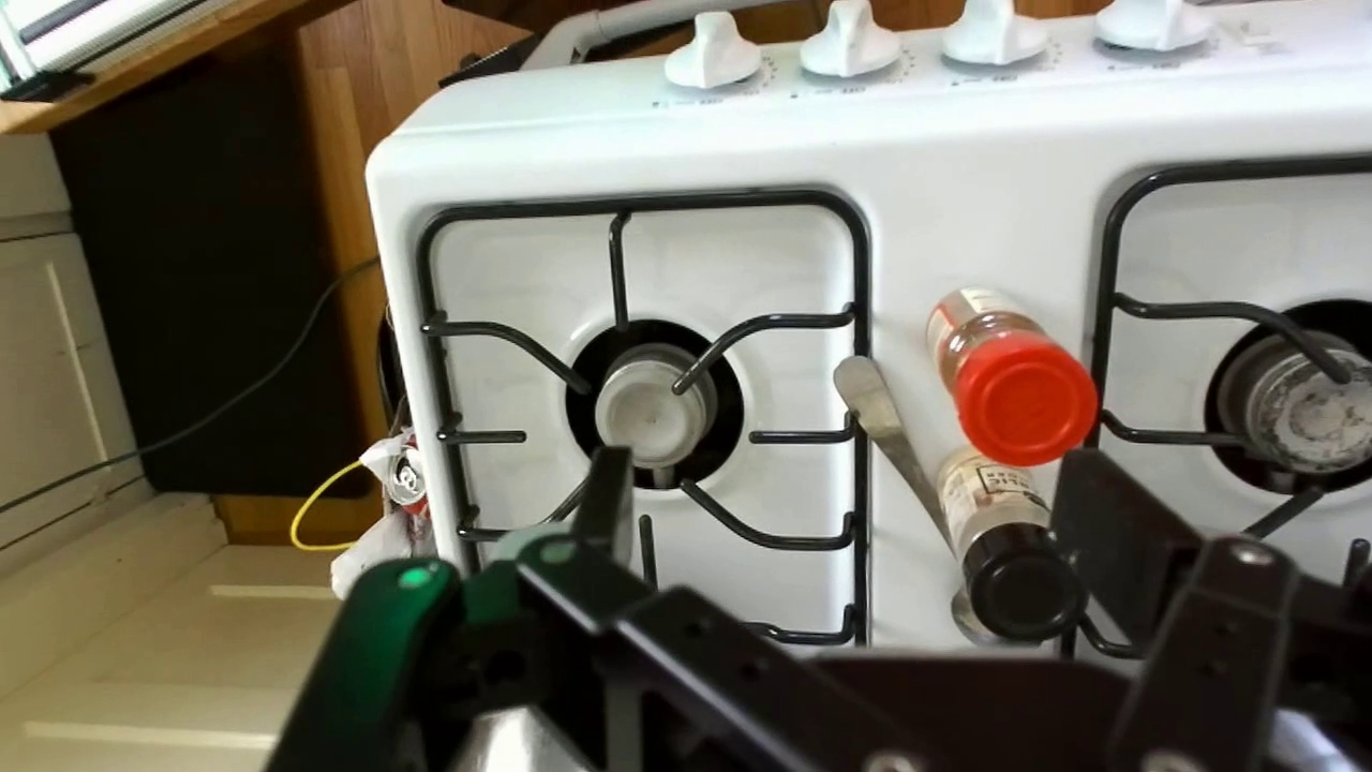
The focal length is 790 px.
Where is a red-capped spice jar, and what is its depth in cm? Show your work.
Location: (1022, 389)
Opposite edges: (961, 425), (1045, 333)
Span in the image = √((1045 − 961)² + (425 − 333)²) = 125 px
Actual span ≈ 4.2 cm
Depth = focal length × actual span ÷ span in the image = 790 × 4.2 ÷ 125 = 26.5 cm
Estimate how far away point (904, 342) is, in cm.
37.9
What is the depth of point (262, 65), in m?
1.415
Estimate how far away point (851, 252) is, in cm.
37.4
